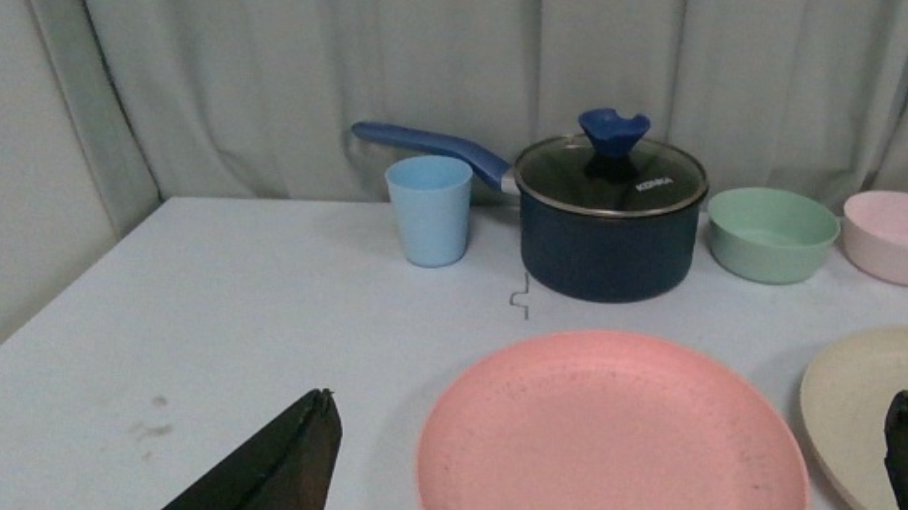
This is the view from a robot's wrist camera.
**Question:** 500 mm forward along the gripper axis — would that still leave it short of the pink plate at [613, 478]?
(a) No
(b) Yes
**Answer:** (a) No

**Question:** does the tool need to go right to center on the pink plate at [613, 478]
(a) Yes
(b) No
**Answer:** (a) Yes

**Question:** Q: Based on the wrist camera image, which vertical direction must the end effector shift to point directly at the pink plate at [613, 478]?
(a) up
(b) down
**Answer:** (b) down

